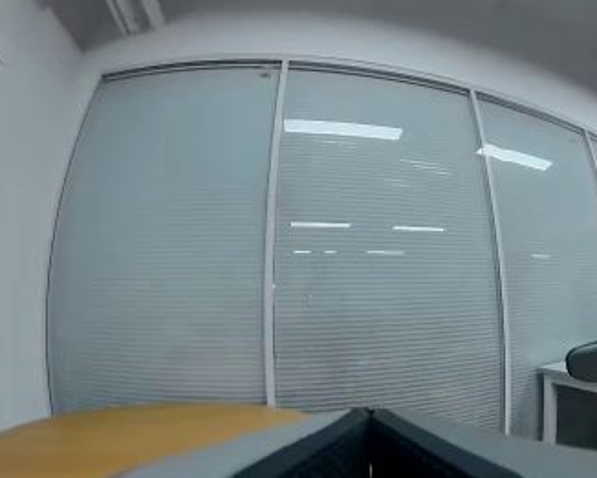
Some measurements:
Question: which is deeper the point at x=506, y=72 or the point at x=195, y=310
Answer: The point at x=506, y=72, it's more distant.

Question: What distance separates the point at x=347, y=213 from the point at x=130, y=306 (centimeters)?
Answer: Around 104 centimetres, point to point.

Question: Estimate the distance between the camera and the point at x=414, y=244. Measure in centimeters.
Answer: Close to 121 centimetres.

